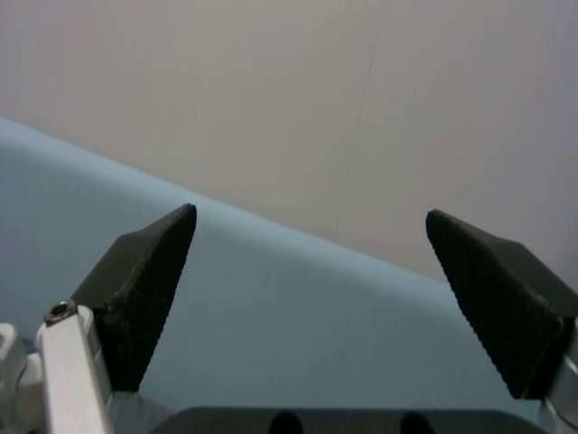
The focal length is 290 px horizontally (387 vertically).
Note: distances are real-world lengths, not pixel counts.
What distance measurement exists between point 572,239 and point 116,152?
45.23 inches

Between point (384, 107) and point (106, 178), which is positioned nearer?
point (106, 178)

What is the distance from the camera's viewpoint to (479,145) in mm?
699

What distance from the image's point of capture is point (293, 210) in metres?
0.768

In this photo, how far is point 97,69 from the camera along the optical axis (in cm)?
76.3

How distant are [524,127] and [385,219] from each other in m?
0.354

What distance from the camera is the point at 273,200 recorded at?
30.44 inches

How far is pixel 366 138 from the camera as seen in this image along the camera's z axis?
73.7 cm

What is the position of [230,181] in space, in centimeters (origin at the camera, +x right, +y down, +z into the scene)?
(-14.7, -7.5, 78.2)

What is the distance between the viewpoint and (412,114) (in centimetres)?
71.3

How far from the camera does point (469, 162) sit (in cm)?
70.7

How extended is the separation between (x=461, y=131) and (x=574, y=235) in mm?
319

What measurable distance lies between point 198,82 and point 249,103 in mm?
141

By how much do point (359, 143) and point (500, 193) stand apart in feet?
1.149

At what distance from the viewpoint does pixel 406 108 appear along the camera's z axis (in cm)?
71.3

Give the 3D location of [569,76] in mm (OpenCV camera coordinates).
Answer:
(645, -243, 660)

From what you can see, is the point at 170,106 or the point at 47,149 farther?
the point at 170,106

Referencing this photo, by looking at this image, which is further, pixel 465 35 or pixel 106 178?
pixel 465 35

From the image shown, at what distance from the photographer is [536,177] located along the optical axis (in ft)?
2.258

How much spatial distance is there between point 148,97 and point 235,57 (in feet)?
0.786

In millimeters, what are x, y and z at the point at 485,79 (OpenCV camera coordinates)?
(471, -247, 683)
